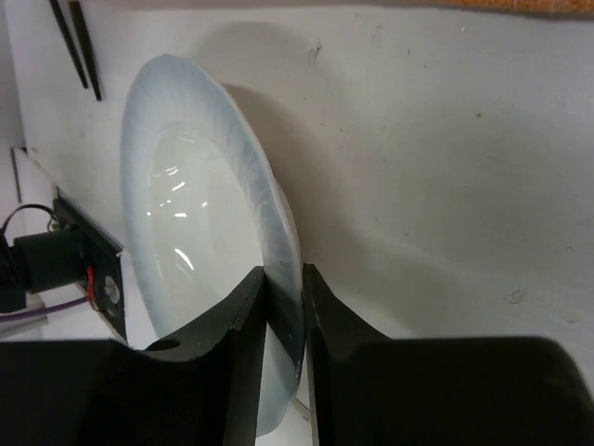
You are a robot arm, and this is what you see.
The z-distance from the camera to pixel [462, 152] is 119 mm.
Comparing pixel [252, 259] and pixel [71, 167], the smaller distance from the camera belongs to pixel [252, 259].
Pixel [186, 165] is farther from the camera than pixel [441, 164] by 81 mm.
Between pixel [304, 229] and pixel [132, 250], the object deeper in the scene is pixel [132, 250].
